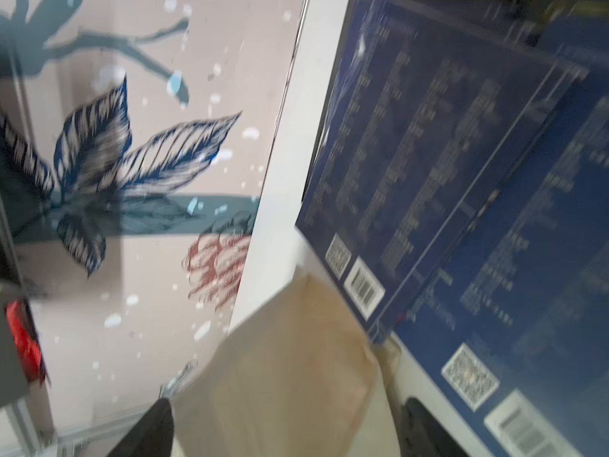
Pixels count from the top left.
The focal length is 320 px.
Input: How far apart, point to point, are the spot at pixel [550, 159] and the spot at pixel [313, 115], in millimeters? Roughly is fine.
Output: 292 millimetres
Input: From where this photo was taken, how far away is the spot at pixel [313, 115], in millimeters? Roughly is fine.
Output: 406 millimetres
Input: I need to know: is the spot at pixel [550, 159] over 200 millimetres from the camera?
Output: No
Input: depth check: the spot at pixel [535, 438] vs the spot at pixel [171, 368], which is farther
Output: The spot at pixel [171, 368]
